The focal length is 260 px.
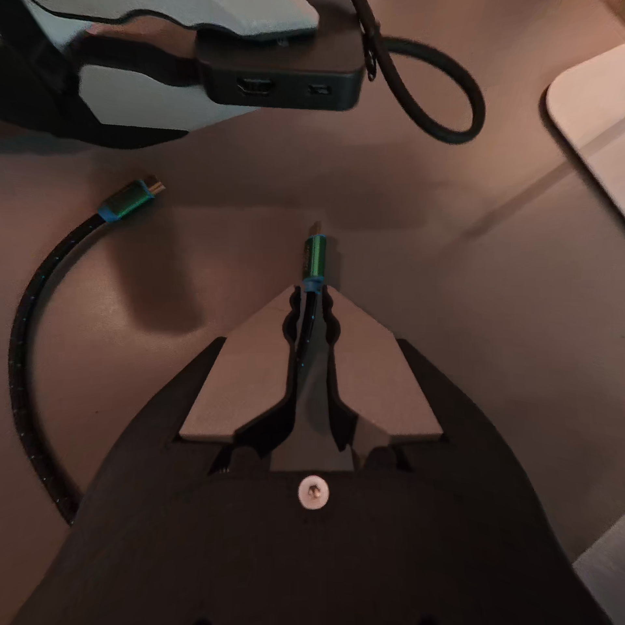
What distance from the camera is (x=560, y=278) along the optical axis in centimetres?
16.7

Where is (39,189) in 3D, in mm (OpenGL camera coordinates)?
(-184, 83, -177)

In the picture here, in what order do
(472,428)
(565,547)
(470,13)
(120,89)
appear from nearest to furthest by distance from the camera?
(472,428) → (120,89) → (565,547) → (470,13)

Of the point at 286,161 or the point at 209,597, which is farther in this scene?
the point at 286,161

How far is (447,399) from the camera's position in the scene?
0.07 metres

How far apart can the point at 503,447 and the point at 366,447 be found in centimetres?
3.2

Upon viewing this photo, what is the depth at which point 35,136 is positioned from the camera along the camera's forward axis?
0.18m

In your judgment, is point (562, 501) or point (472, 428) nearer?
point (472, 428)

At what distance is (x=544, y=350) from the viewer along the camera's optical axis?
16.0 centimetres

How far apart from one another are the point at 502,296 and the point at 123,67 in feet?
0.73

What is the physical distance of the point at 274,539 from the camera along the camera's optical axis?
44 millimetres

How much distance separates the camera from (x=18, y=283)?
166 millimetres

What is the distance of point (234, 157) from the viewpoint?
0.595ft

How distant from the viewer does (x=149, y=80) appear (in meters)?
0.11

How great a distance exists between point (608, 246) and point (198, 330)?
0.880 feet

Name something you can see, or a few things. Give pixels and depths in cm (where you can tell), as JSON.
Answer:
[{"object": "thick black cable", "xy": [439, 101]}, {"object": "switch", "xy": [280, 74], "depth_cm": 9.1}]

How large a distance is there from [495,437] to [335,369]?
4.4 cm

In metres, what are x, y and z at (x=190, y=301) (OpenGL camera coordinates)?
(-0.077, 0.007, -0.165)
